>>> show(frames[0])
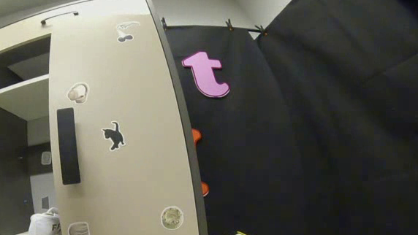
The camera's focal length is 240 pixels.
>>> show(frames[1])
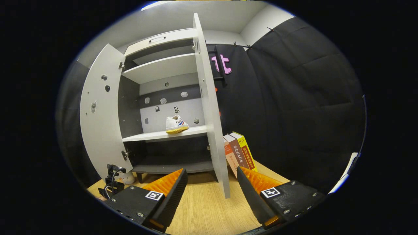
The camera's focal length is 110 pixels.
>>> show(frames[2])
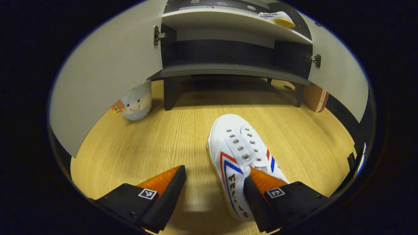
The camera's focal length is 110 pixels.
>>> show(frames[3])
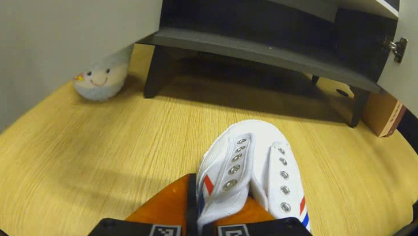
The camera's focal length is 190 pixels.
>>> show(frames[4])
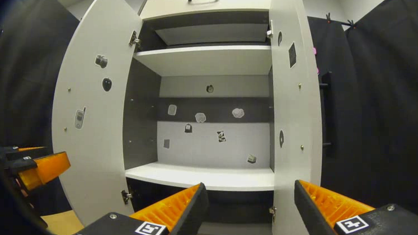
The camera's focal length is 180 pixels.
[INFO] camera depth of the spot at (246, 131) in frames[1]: 91.2 centimetres.
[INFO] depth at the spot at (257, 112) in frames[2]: 29.6 centimetres.
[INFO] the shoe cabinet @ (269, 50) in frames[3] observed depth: 27.5 centimetres.
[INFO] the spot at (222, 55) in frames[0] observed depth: 120.2 centimetres.
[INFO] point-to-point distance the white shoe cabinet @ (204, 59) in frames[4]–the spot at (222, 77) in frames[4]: 18.8 centimetres.
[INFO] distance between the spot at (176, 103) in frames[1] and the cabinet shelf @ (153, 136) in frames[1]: 36.2 centimetres.
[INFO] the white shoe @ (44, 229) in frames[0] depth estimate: 32.4 centimetres.
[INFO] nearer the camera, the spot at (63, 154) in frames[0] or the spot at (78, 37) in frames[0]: The spot at (63, 154) in frames[0].
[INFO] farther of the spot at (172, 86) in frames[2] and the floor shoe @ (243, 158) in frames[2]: The spot at (172, 86) in frames[2].
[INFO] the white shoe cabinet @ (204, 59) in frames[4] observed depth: 61.6 centimetres.
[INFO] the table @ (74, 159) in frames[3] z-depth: 18.6 centimetres.
